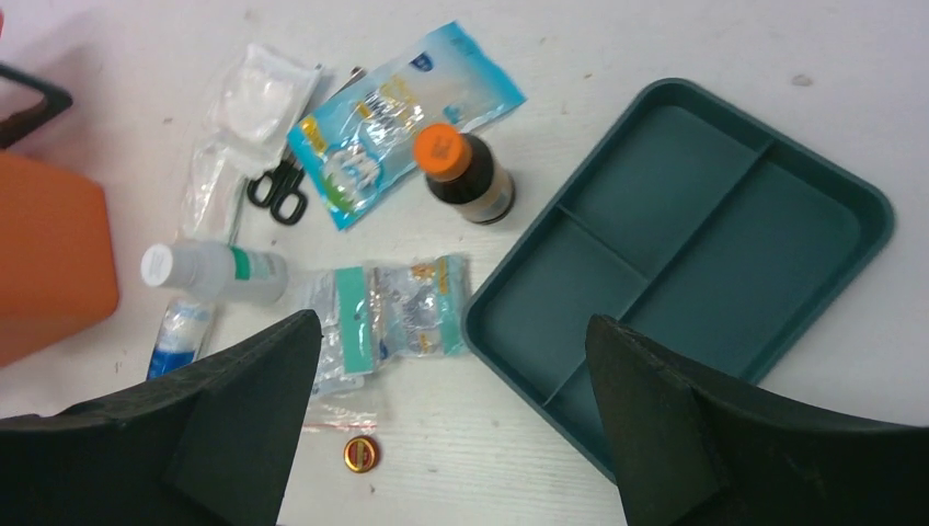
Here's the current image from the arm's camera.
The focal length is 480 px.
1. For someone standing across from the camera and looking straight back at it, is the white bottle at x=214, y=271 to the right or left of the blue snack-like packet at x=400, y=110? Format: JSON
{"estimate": "right"}
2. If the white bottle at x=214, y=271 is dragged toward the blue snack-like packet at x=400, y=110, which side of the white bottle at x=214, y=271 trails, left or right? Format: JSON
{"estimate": "left"}
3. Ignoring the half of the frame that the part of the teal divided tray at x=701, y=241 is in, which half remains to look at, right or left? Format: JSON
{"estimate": "left"}
